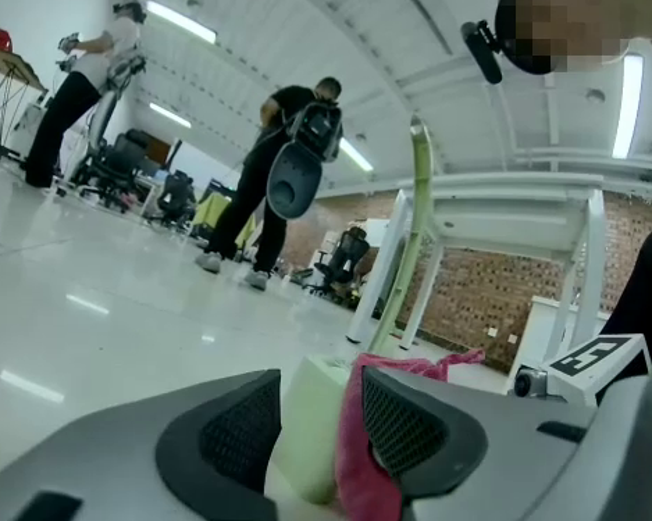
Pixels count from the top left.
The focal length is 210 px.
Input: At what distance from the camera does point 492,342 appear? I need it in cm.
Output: 196.9 centimeters
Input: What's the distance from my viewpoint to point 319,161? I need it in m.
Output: 1.233 meters
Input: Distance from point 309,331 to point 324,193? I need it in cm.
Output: 530.8 centimeters
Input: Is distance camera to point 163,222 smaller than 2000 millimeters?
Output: No
